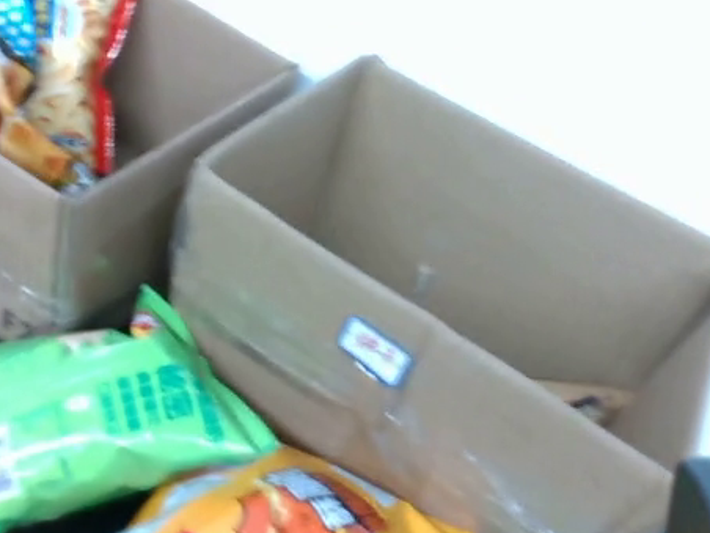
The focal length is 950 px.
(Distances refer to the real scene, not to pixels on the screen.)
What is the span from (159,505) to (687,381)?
10.76 inches

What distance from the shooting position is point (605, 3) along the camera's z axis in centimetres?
53.7

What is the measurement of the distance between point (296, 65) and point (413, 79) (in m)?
0.099

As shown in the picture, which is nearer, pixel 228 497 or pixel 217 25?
pixel 228 497

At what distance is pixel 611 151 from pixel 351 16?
19.2 centimetres

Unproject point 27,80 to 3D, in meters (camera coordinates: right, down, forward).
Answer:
(-0.216, -0.122, 0.634)

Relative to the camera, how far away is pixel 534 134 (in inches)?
23.58

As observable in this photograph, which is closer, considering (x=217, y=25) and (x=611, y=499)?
(x=611, y=499)

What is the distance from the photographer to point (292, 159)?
0.584 m

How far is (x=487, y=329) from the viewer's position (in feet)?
2.116

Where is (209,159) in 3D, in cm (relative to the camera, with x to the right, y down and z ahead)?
(-7.6, -5.6, 49.8)

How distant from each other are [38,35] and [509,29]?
313 mm

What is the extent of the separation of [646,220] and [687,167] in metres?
0.041

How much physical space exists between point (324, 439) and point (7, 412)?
169 mm

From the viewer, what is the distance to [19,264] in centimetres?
54.3

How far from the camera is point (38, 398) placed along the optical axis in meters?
0.498

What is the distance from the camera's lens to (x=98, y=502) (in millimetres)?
500

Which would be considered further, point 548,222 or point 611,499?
point 548,222

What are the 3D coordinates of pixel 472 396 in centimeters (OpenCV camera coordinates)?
(5.6, 6.2, 45.3)

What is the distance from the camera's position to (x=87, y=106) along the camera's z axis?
2.187ft

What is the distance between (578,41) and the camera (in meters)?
0.556
